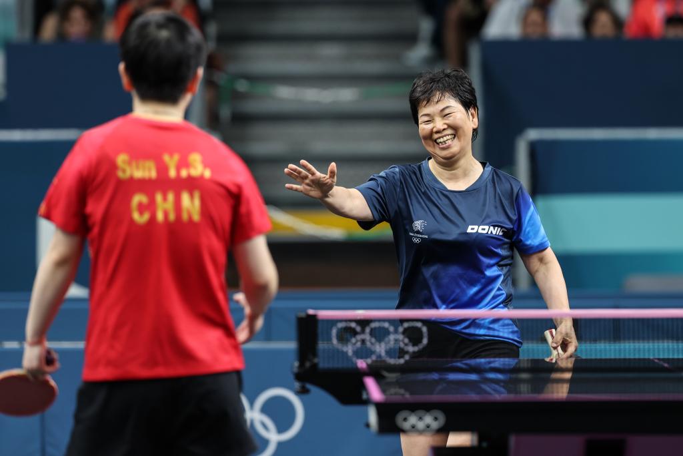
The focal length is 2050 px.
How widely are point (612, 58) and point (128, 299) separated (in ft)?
32.9

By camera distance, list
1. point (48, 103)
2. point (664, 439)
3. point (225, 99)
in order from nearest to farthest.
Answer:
point (664, 439) < point (48, 103) < point (225, 99)

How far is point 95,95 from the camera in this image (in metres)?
14.1

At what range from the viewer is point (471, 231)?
699cm

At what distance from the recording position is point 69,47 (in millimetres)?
14125

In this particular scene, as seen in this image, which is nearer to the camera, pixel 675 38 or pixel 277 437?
pixel 277 437

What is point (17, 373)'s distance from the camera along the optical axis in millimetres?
5430

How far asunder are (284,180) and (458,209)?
1037 cm

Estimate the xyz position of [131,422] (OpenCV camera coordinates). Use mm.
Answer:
(-509, 470, 4949)

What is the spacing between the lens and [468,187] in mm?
7250

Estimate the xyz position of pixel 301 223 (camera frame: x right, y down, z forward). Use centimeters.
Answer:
(-31, -4, 1622)

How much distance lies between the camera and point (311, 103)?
18500mm

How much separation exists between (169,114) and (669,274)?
800 centimetres

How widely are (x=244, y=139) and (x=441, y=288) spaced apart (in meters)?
11.1

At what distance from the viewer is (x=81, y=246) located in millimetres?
5086

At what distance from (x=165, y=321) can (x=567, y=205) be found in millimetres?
8126

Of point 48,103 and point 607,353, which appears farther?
point 48,103

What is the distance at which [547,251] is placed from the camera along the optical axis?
24.1 feet

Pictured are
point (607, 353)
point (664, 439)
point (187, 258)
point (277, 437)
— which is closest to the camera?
point (187, 258)

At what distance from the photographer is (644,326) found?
10758mm

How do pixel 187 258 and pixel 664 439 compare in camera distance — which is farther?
pixel 664 439

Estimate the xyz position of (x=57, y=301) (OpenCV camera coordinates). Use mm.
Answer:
(-701, 181, 5043)

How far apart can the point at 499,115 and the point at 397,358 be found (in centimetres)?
828
